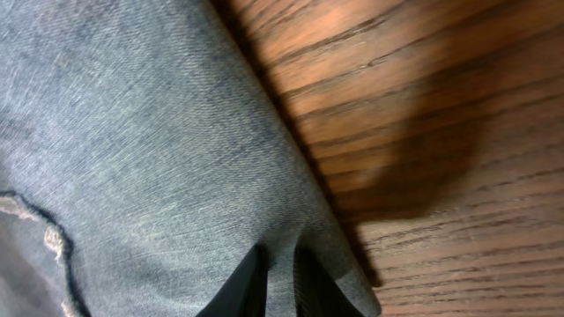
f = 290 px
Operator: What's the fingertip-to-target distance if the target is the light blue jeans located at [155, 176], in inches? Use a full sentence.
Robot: The straight-line distance between the gripper tips and the light blue jeans is 2.1 inches.
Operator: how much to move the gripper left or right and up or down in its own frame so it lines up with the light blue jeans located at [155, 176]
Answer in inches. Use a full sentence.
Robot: The in-plane displacement from the gripper axis to the light blue jeans located at [155, 176] amounts to 1.8 inches to the left and 0.9 inches up.
